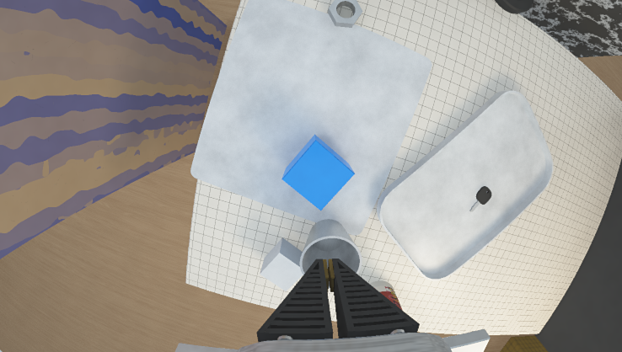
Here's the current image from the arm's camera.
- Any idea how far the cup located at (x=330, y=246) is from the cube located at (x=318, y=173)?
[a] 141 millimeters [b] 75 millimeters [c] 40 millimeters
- a
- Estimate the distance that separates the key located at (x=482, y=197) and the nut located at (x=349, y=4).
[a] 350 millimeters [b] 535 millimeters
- a
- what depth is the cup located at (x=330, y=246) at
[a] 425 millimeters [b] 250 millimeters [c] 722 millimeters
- a
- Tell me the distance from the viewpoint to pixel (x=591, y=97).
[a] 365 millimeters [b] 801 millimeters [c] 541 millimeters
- a
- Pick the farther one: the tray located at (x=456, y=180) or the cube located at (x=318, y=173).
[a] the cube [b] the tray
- b
